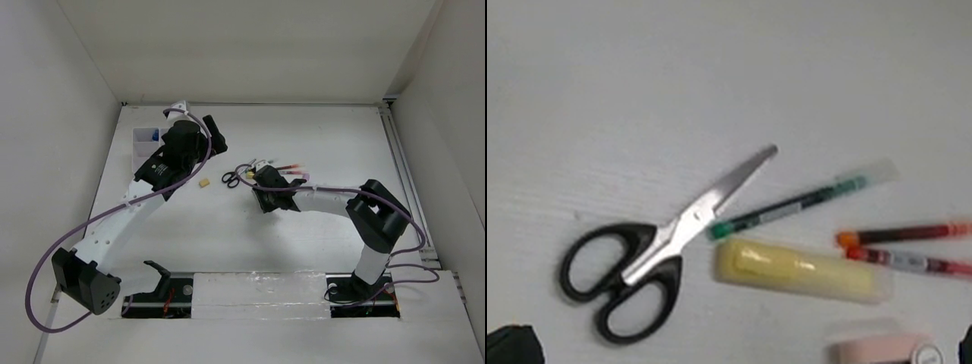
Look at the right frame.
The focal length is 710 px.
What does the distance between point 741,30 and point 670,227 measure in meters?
0.136

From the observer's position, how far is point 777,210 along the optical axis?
16.85 inches

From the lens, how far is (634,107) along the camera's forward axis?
1.356 ft

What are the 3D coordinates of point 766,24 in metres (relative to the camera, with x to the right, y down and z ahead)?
(0.024, -0.099, 0.463)

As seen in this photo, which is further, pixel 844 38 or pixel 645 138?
pixel 844 38

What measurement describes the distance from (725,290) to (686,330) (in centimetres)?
3.3

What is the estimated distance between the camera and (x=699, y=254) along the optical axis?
409 mm

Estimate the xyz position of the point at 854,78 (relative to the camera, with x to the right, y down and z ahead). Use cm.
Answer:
(8.5, -6.9, 48.3)

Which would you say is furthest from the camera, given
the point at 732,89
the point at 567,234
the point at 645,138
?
the point at 732,89

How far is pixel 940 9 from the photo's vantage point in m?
0.530

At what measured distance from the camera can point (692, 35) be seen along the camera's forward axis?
44.0 centimetres

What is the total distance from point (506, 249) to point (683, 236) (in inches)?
3.75

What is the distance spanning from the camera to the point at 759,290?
1.375 ft

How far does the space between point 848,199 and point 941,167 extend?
86mm

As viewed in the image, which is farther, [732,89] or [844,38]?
[844,38]

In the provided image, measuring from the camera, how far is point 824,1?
487mm

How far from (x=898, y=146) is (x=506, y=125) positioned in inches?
10.03

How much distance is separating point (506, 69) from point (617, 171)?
0.078 m

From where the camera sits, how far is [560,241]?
1.242 feet

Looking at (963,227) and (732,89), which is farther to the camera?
(963,227)

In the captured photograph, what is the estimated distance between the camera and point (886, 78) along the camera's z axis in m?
0.495

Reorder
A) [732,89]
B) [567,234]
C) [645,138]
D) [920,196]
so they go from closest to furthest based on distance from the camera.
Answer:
[567,234] → [645,138] → [732,89] → [920,196]

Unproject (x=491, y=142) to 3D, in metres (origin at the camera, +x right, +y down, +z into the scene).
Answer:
(-0.122, -0.020, 0.377)
